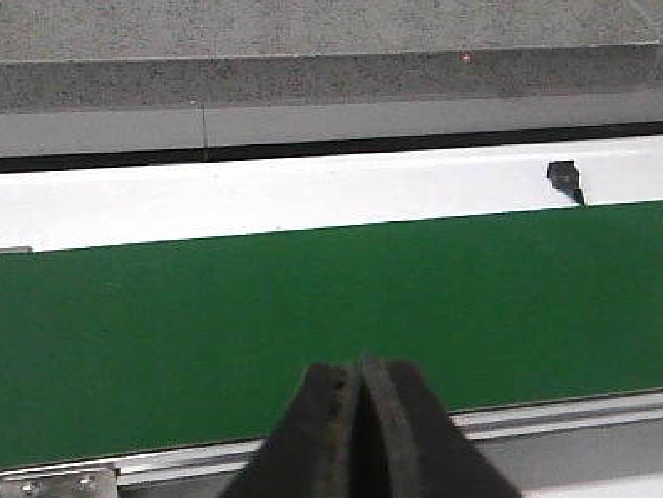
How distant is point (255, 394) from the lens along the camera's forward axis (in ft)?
1.34

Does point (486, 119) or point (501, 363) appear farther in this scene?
point (486, 119)

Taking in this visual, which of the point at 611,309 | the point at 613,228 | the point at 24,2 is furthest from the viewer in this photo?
the point at 24,2

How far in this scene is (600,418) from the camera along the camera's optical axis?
0.41 m

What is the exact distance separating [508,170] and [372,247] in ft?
0.77

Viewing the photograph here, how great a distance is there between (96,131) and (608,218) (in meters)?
0.39

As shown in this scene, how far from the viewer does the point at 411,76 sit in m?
0.65

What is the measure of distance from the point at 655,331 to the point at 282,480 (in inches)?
15.84

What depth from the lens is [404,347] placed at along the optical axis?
0.43m

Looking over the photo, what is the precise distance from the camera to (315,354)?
0.43 m

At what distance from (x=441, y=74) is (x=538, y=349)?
29.4 cm

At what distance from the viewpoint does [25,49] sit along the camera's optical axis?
24.19 inches

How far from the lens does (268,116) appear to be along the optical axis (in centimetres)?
66.7

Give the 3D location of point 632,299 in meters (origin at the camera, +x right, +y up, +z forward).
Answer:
(0.169, -0.028, 0.460)

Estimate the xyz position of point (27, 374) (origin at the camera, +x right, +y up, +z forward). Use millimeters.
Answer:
(-150, -62, 415)

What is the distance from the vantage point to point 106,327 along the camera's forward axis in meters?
0.44

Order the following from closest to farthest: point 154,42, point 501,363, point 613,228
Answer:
point 501,363 < point 613,228 < point 154,42

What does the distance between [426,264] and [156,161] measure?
29.4 centimetres

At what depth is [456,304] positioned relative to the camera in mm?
457

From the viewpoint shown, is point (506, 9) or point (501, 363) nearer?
point (501, 363)

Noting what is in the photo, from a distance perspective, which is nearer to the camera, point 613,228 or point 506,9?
point 613,228

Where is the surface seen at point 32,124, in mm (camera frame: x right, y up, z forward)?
(-230, 96, 642)

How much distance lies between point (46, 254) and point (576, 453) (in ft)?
1.07
